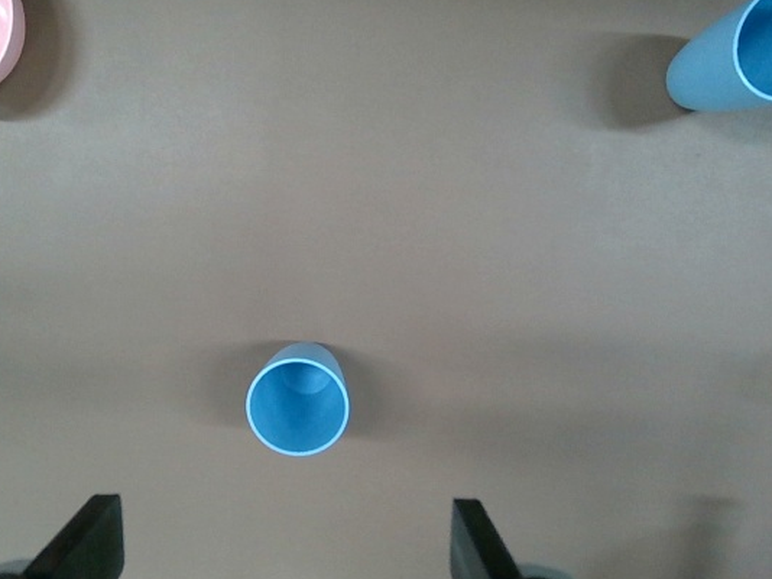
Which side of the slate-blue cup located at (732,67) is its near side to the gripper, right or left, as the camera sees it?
left
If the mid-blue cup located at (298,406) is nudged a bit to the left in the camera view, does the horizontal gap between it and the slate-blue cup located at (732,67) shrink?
no
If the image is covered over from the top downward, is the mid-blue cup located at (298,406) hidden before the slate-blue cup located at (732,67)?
no
